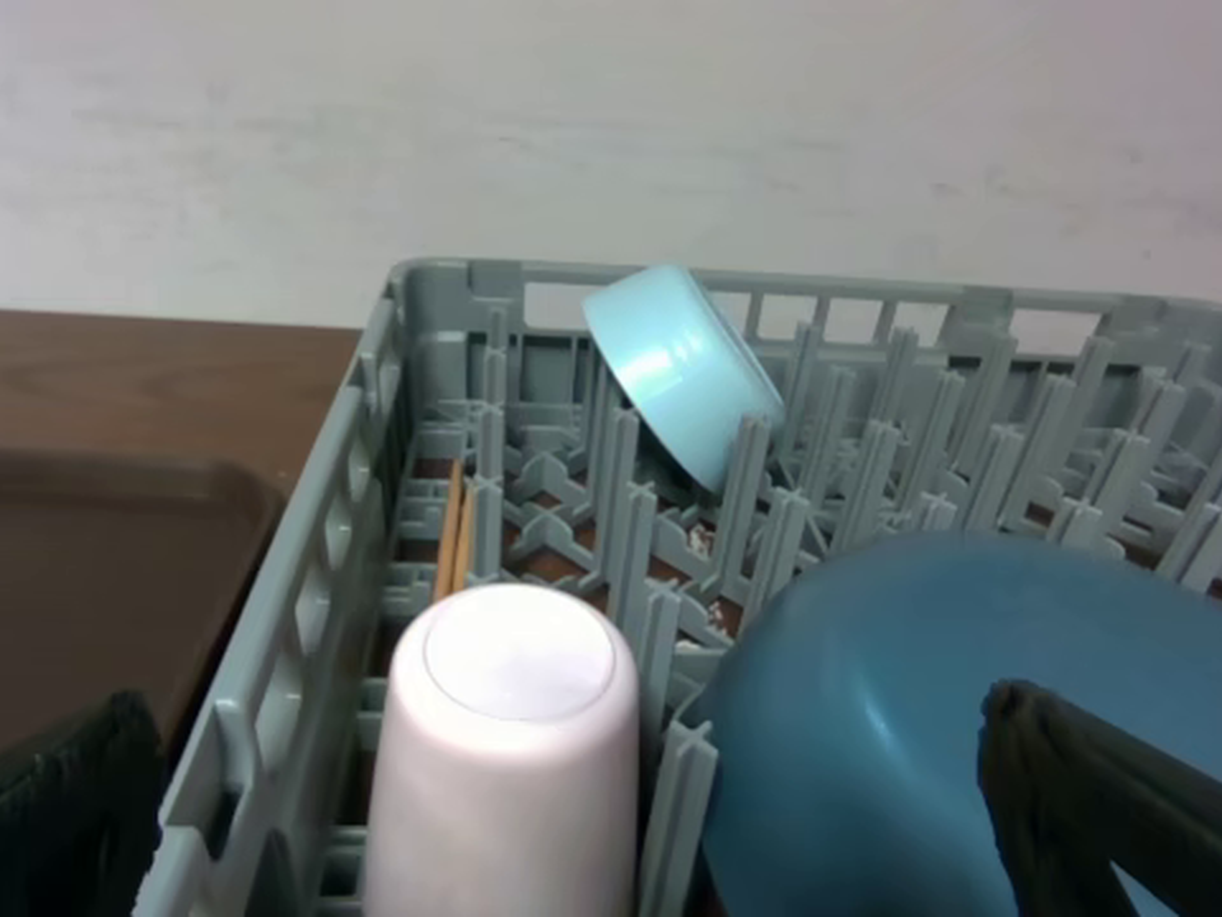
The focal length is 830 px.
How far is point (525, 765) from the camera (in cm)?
16.7
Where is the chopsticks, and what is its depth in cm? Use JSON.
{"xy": [454, 533], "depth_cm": 37.1}
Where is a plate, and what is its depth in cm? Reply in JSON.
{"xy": [894, 676], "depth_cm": 20.1}
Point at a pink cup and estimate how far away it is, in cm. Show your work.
Pixel: (505, 739)
Edge pixels: (378, 750), (637, 750)
Size in pixels = 637 - 378 = 259 px
True size ≈ 5.8 cm
Depth = focal length × true size / size in pixels = 830 × 5.8 / 259 = 18.6 cm
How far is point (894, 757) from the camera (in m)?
0.185
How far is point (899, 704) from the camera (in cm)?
19.5
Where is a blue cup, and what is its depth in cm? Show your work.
Pixel: (686, 370)
Edge pixels: (629, 276), (732, 444)
Size in pixels = √((732 - 629)² + (444 - 276)²) = 197 px
True size ≈ 9.2 cm
Depth = focal length × true size / size in pixels = 830 × 9.2 / 197 = 38.8 cm
